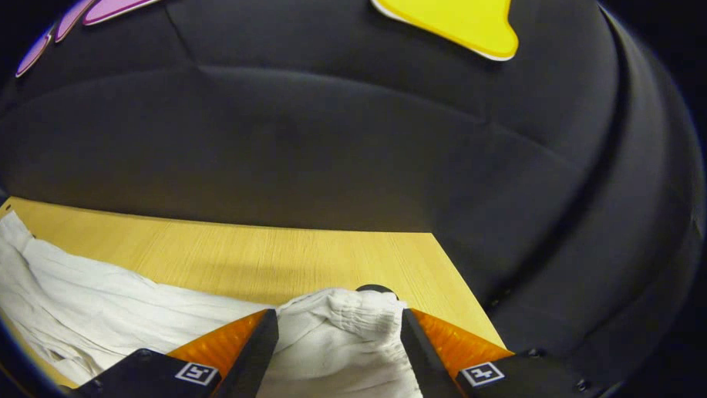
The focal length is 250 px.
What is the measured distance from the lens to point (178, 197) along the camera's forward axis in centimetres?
32.4

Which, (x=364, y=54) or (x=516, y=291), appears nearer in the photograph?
(x=364, y=54)

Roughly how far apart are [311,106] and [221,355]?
0.26 m

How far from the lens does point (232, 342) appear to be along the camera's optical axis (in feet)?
0.30

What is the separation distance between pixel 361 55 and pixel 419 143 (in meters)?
0.15

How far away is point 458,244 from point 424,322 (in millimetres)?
431

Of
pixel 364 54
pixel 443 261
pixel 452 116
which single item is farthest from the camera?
pixel 443 261

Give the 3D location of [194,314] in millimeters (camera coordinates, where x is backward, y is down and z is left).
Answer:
(-203, 144, 175)

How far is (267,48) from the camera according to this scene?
188mm

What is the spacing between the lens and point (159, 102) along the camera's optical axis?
197 mm

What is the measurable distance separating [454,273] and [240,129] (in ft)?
1.33

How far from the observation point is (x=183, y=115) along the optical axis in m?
0.22

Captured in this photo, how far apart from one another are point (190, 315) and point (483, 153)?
0.45 metres

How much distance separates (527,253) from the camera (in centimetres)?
48.6

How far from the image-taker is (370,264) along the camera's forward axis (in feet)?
1.20

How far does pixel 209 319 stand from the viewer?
0.667 feet

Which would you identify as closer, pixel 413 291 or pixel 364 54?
pixel 364 54

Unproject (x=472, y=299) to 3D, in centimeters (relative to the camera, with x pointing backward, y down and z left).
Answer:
(-32.4, 17.5, -18.8)

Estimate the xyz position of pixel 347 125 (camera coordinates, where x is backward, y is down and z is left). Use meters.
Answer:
(-0.278, -0.098, 0.006)

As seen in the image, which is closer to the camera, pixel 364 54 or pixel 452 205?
pixel 364 54

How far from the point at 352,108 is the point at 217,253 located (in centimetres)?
28.9

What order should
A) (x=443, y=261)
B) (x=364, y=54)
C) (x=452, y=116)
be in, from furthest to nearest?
1. (x=443, y=261)
2. (x=452, y=116)
3. (x=364, y=54)

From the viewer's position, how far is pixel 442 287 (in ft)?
1.12
